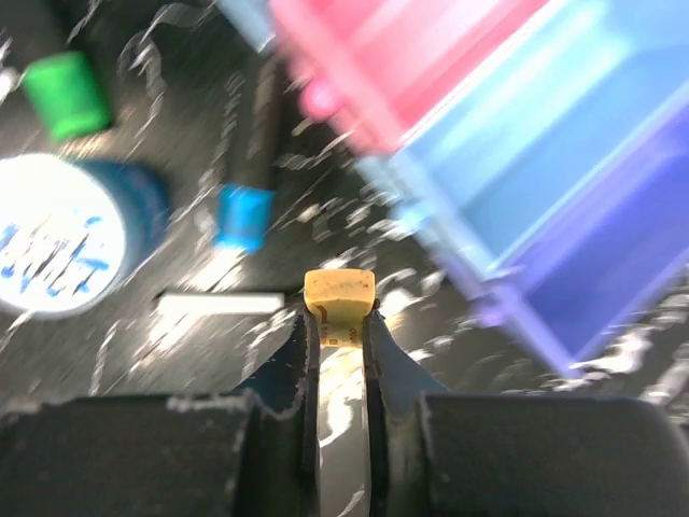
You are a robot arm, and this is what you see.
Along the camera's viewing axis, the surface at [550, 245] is 281 millimetres out.
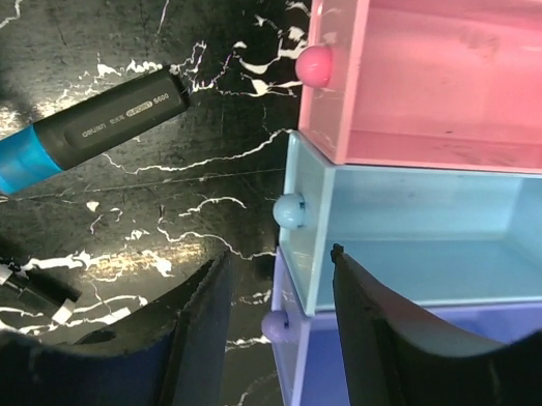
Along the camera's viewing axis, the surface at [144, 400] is 62 millimetres out.
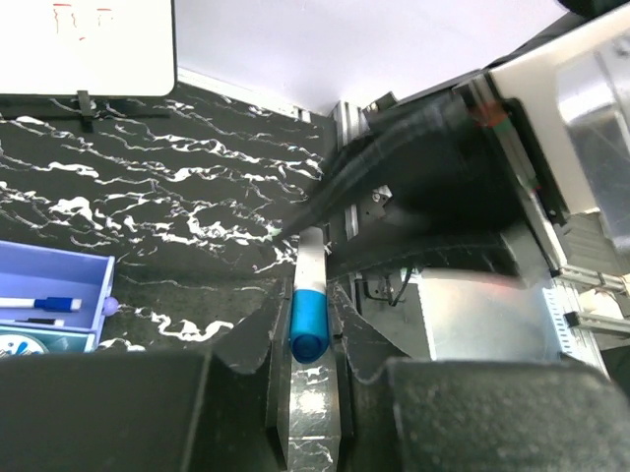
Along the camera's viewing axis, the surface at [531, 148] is 127 millimetres out.
